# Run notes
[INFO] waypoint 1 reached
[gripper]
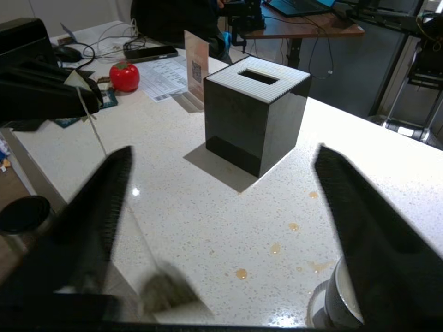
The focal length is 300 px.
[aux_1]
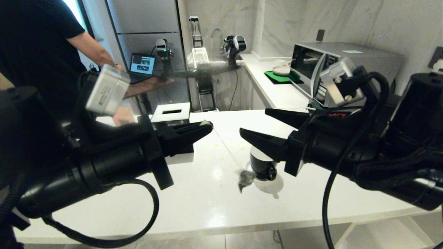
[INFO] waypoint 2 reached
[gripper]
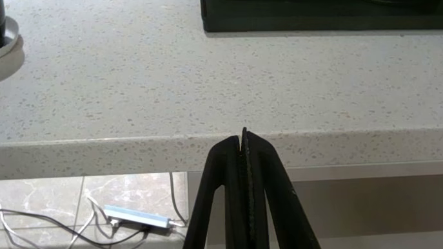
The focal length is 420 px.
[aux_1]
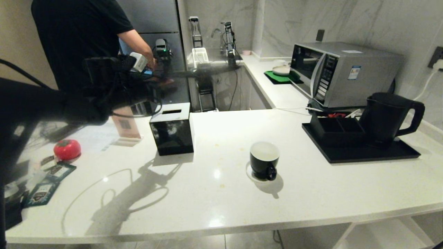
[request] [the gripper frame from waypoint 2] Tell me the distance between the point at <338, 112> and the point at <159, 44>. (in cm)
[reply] A straight line from the point at <338, 112> to the point at <159, 44> would be 20.0 centimetres long.
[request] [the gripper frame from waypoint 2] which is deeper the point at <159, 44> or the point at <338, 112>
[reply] Of the pair the point at <159, 44> and the point at <338, 112>, the one farther out is the point at <159, 44>.
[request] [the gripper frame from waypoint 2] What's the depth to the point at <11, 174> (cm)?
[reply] From the lens, the point at <11, 174> is about 31.5 centimetres away.
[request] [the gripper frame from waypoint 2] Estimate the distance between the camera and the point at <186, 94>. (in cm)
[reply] Seen from the camera, the point at <186, 94> lies at a depth of 36.8 centimetres.
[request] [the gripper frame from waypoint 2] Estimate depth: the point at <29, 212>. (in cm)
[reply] The scene depth at the point at <29, 212> is 125.5 centimetres.
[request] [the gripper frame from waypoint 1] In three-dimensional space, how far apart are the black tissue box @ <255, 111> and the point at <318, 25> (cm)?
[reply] From the black tissue box @ <255, 111> to the point at <318, 25> it is 118.9 centimetres.
